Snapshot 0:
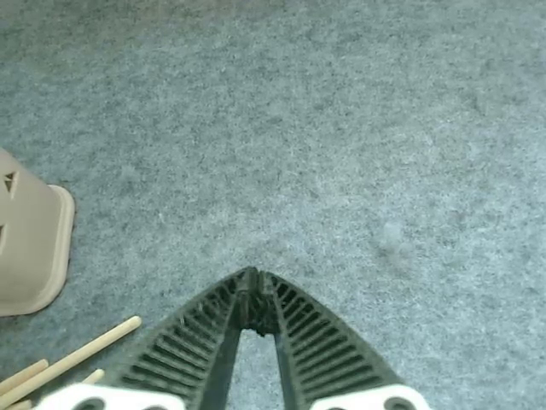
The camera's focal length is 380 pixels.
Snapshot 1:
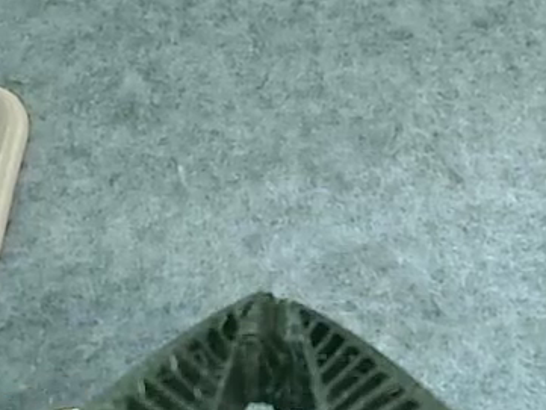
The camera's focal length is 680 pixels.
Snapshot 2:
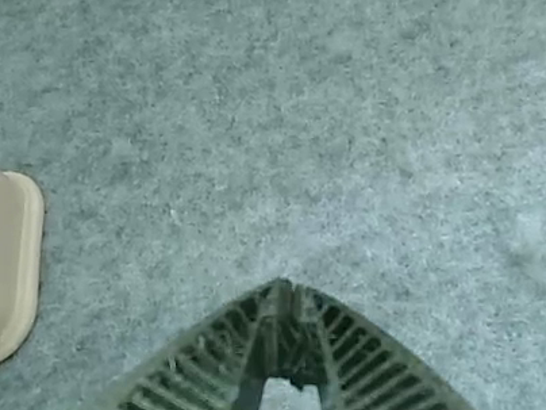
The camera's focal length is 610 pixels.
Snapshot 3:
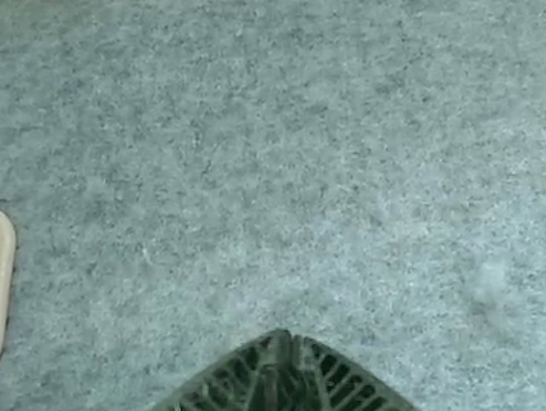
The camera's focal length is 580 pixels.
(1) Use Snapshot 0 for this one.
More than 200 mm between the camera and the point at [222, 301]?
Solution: No.
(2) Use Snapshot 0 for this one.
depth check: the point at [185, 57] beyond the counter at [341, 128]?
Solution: Yes.
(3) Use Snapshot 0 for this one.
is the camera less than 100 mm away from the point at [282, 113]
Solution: No.
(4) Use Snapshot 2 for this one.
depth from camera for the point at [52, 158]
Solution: 246 mm.
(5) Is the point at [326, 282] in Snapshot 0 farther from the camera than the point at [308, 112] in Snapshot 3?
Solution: No.
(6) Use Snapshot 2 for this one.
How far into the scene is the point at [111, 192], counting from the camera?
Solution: 235 mm.
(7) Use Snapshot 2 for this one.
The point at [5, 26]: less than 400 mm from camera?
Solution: Yes.
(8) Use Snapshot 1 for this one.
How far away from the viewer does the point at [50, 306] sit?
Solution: 200 mm.
